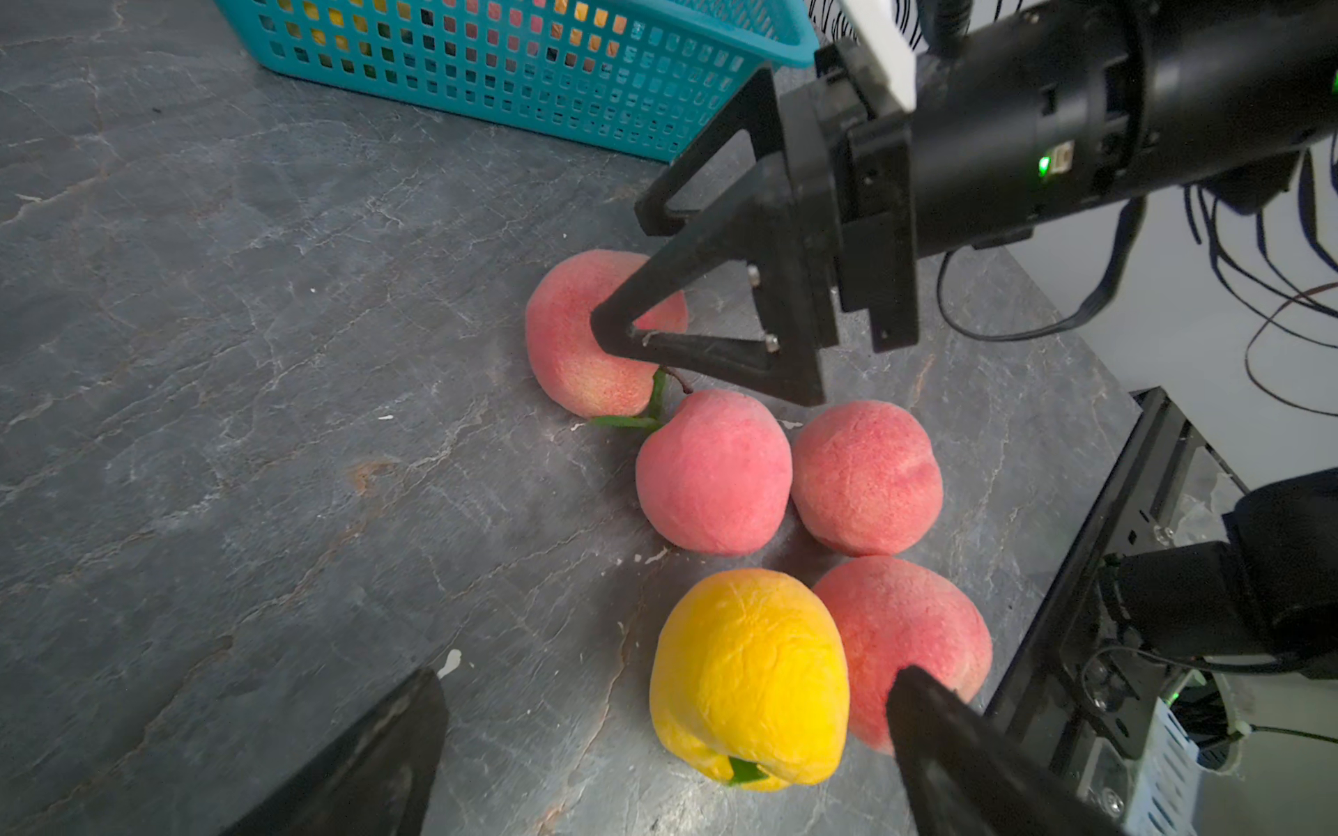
toward the fruit at (x=750, y=692), the camera-relative depth direction for the pink peach at (x=866, y=468): closer
To reach the pink peach at (x=866, y=468), the turquoise basket at (x=615, y=74) would have to move horizontally in the image, toward the right.
As the camera sees it, getting the pink-red toy peach at (x=713, y=465) to the pink peach at (x=866, y=468) takes a move of 7.8cm right, 0.4cm down and 3.5cm forward.
Pushing the turquoise basket at (x=615, y=74) to the fruit at (x=750, y=692) moves it, in depth from the camera, closer
Considering only the image's vertical axis, the way the turquoise basket at (x=615, y=74) lies from the pink peach at (x=866, y=468) is up.
Vertical direction of the pink-red toy peach at (x=713, y=465) from the fruit at (x=750, y=692) in the frame: up
